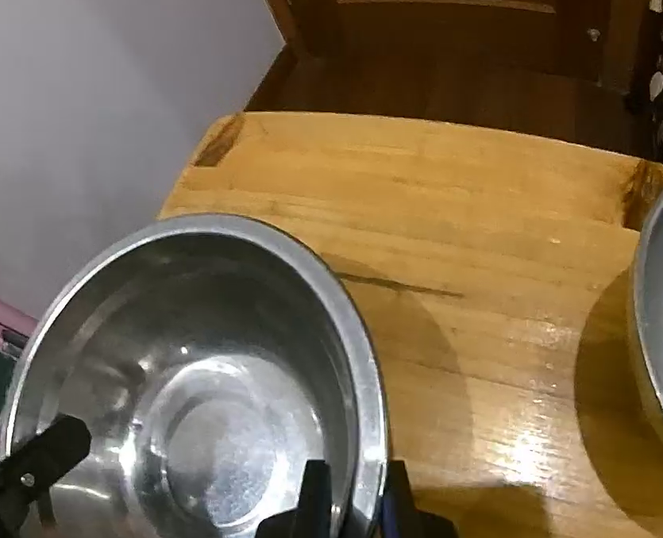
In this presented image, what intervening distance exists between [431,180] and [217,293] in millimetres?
102

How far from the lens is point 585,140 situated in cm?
96.5

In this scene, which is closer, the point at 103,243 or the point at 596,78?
the point at 103,243

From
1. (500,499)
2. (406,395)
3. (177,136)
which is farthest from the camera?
(177,136)

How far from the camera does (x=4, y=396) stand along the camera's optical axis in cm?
38.4

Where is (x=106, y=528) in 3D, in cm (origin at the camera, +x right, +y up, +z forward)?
(-9.0, -9.7, 15.5)

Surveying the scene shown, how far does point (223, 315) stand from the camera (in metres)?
0.179

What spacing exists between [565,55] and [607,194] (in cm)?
109.2

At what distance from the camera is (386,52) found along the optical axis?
1.249 m

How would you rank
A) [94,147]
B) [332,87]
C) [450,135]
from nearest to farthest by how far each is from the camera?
[450,135] < [94,147] < [332,87]

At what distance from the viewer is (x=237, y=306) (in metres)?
0.176

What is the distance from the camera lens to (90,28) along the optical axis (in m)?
0.721

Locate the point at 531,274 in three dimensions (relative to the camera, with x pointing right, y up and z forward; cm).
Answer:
(7.5, -0.1, 17.3)

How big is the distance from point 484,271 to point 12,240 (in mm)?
763

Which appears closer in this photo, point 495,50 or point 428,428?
point 428,428

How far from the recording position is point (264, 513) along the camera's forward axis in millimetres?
158

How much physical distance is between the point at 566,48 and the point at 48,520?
50.27 inches

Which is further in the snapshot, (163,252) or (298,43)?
(298,43)

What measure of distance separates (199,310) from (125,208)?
32.37 inches

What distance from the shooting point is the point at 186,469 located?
174mm

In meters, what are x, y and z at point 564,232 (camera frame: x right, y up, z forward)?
(0.092, 0.017, 0.178)

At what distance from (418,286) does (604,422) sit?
0.086 metres

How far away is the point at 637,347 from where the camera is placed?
0.333 ft
